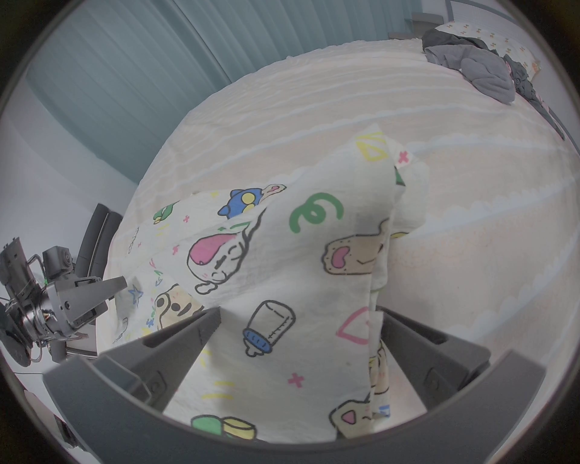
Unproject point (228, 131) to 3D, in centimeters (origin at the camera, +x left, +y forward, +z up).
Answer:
(12.7, 27.6, 21.0)

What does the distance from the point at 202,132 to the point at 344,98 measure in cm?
37.1

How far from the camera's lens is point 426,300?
7.1 centimetres

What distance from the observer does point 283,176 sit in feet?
0.52

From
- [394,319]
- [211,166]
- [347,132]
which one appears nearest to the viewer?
[394,319]

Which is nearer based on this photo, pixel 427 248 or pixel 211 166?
pixel 427 248

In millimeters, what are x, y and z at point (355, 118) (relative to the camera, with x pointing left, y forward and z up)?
(-82, 160, 144)

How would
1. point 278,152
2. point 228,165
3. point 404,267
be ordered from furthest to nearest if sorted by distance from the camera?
point 228,165 > point 278,152 > point 404,267

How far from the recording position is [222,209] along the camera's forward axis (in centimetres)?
12.6

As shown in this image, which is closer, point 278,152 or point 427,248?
point 427,248

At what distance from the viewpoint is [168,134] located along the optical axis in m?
1.09

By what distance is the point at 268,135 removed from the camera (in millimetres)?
207

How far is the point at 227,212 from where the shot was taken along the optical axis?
122 millimetres

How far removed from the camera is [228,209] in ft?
0.40

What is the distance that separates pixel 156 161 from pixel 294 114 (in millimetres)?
645

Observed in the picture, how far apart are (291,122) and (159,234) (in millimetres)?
233

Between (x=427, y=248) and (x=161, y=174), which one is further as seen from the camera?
(x=161, y=174)

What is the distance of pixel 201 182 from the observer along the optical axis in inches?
8.72

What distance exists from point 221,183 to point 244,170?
0.123 feet

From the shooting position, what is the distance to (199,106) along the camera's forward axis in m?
0.72

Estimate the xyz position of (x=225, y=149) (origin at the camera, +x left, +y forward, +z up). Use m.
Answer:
(0.110, 0.238, 0.142)

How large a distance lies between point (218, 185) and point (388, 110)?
0.25m

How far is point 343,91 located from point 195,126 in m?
0.51
